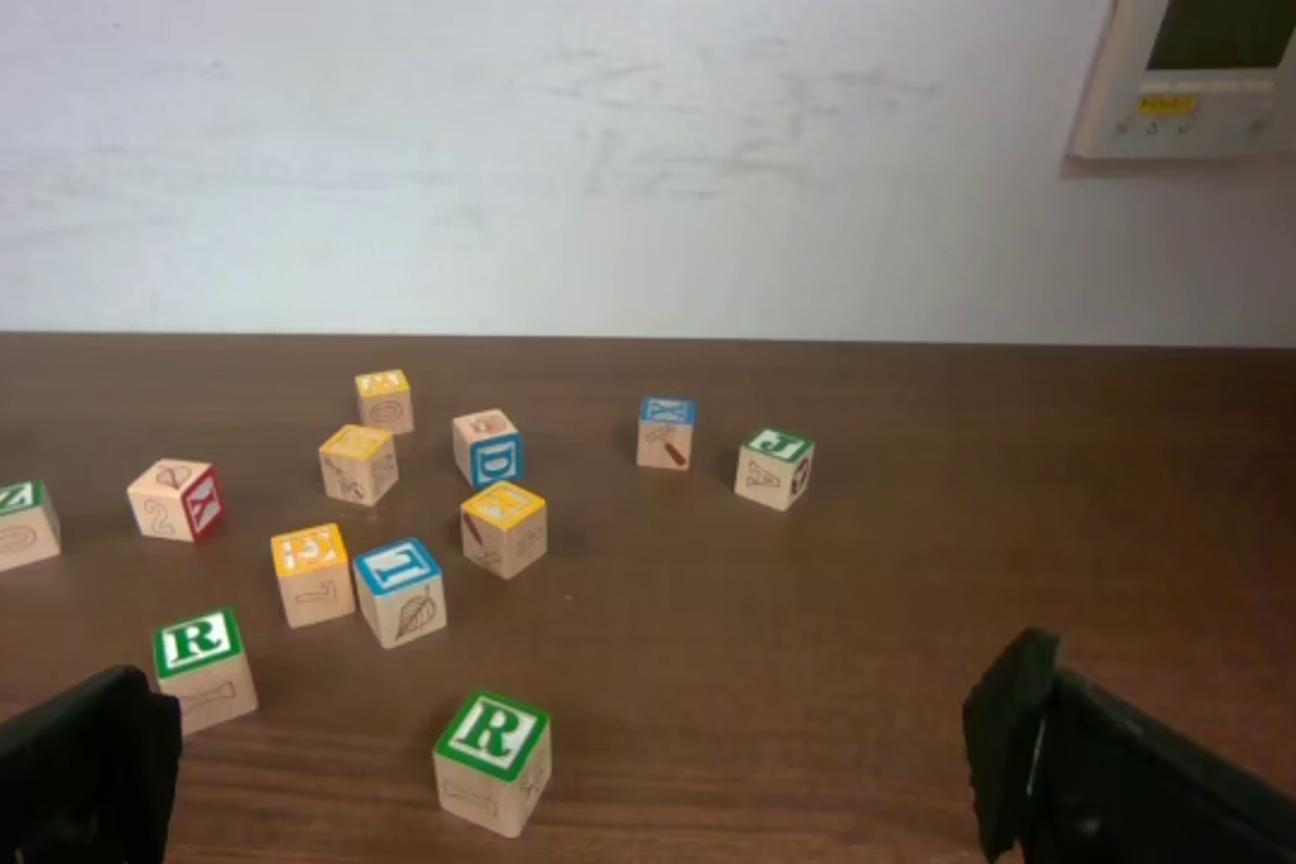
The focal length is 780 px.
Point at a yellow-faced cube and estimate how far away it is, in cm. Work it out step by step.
Pixel: (505, 512)
Opposite edges: (504, 483), (504, 577)
Size in pixels = 577 - 483 = 94 px
Actual size ≈ 4.5 cm
Distance = focal length × actual size / size in pixels = 780 × 4.5 / 94 = 37.3 cm
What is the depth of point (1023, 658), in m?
0.087
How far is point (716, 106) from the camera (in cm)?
53.9
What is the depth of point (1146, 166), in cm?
54.1
